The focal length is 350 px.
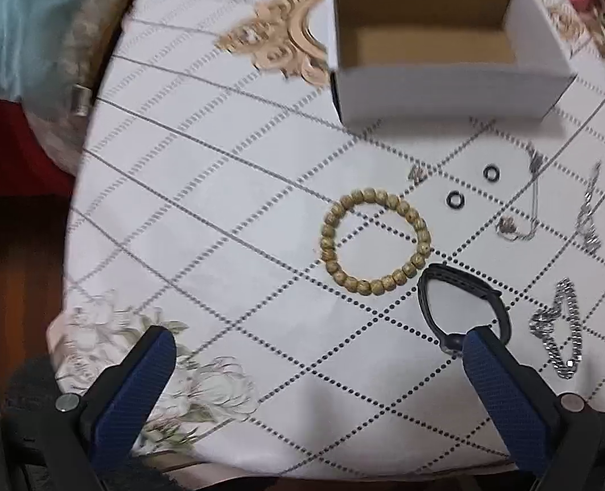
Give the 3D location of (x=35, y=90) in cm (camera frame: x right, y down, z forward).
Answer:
(-35.9, -19.8, 32.7)

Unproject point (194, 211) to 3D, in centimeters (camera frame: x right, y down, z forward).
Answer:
(-8.8, -2.7, 27.4)

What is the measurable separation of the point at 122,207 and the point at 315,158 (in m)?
0.180

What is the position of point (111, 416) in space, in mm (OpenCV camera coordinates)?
(-48, 43, 70)

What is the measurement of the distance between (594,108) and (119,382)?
0.398 metres

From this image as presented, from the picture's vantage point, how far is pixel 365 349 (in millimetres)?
232

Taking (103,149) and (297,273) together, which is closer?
(297,273)

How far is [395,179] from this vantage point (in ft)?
0.824

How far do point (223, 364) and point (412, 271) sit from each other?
0.503 feet

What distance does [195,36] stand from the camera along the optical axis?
0.318 m

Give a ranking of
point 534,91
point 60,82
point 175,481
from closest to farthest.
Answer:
point 534,91 → point 175,481 → point 60,82

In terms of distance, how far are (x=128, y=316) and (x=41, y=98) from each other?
13.37 inches

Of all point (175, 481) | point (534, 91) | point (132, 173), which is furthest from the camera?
point (132, 173)

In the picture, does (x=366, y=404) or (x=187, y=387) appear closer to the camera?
(x=366, y=404)

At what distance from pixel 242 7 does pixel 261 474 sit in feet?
1.479

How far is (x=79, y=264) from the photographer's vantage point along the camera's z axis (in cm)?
28.5

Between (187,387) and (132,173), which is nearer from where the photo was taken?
(187,387)

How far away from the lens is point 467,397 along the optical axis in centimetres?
21.2

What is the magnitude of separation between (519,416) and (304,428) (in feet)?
0.620

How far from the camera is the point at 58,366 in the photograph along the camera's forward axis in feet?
0.901

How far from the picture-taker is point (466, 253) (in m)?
0.232

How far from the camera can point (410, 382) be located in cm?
22.2

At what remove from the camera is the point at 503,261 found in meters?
0.225
